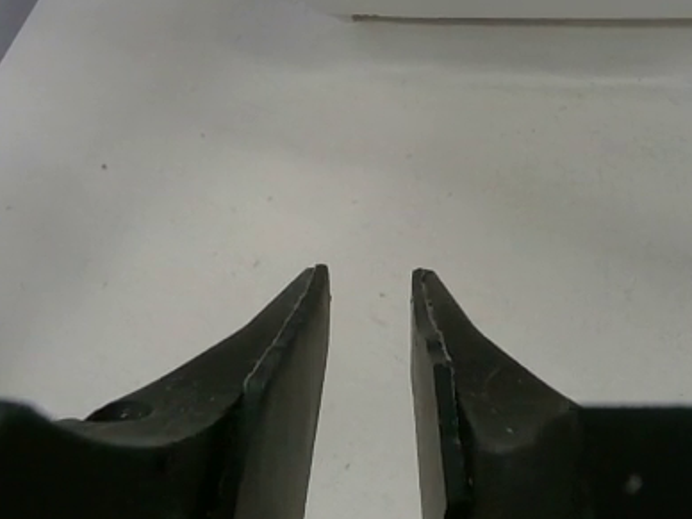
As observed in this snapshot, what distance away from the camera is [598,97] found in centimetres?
36.2

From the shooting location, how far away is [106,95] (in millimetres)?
612

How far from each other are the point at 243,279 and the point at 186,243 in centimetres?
6.4

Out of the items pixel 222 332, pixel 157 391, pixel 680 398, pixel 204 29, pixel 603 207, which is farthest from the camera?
pixel 204 29

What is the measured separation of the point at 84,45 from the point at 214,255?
11.96 inches

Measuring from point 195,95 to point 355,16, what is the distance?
0.147 m

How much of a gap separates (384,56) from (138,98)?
0.238m

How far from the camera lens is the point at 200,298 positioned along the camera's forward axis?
47.8cm

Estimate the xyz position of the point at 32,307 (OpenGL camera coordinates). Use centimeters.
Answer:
(-24.8, -3.7, -57.7)

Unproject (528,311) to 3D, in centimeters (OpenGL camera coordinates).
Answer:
(9.3, -2.6, -35.1)

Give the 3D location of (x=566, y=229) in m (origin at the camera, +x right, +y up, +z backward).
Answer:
(0.113, 0.016, -0.352)

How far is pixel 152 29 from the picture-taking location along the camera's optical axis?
60.4 centimetres

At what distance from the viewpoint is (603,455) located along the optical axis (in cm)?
3.2

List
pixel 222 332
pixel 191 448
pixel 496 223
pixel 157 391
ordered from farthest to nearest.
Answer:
pixel 222 332, pixel 496 223, pixel 157 391, pixel 191 448

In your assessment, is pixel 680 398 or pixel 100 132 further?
pixel 100 132

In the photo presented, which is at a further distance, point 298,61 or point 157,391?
point 298,61

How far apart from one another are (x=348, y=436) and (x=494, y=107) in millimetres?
202

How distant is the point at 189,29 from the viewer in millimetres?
576

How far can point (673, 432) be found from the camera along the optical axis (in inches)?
1.28

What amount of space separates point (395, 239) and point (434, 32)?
0.139m

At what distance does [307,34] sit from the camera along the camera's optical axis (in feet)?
1.629

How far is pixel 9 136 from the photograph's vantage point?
0.677 m

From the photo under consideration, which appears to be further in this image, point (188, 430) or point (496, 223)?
point (496, 223)
